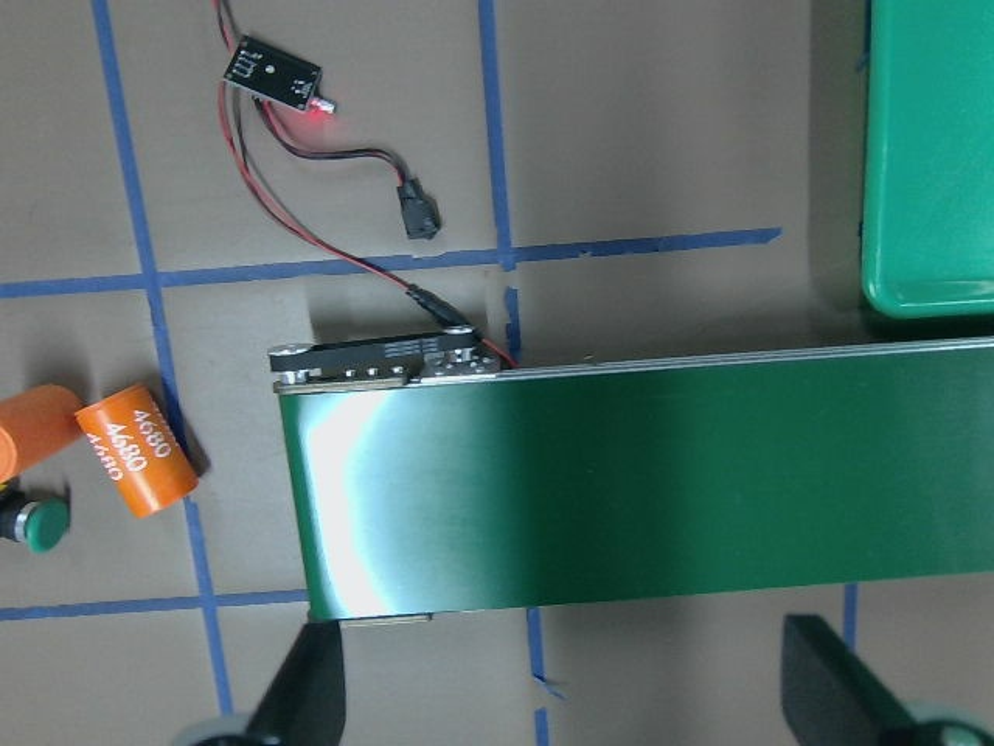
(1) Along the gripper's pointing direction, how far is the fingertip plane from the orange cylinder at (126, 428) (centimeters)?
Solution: About 30.2 cm.
